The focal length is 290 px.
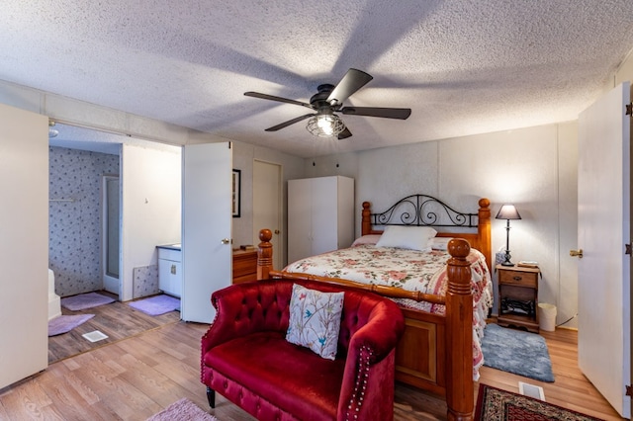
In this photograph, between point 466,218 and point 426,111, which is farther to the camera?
point 466,218

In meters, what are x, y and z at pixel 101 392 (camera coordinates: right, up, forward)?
(-1.61, -1.36, 2.15)

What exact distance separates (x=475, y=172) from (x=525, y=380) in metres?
2.52

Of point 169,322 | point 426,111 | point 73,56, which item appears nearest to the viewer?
point 73,56

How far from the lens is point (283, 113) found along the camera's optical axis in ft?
10.0

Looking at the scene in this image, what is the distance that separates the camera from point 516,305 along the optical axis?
10.9 feet

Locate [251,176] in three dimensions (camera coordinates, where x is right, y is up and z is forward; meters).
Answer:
(-1.01, 0.53, 4.48)

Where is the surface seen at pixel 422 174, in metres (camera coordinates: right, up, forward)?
(1.58, 0.54, 4.27)

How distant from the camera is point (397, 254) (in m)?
3.34

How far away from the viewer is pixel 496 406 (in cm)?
196

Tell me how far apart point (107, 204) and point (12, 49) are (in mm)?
3514

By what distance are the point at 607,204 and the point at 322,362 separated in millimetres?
2148

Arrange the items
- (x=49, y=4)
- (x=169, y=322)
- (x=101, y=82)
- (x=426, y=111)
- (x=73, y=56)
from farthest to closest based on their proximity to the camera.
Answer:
(x=169, y=322)
(x=426, y=111)
(x=101, y=82)
(x=73, y=56)
(x=49, y=4)

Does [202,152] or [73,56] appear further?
[202,152]

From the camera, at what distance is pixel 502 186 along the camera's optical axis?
12.1 ft

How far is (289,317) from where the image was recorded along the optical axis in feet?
6.88

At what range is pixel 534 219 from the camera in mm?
3514

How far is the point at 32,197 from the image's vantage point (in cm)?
237

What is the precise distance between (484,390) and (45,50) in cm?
388

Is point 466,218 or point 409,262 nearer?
point 409,262

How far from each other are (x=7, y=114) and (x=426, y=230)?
426 cm

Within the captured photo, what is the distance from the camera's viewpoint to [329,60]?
199 cm

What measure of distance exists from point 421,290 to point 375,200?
2800 millimetres
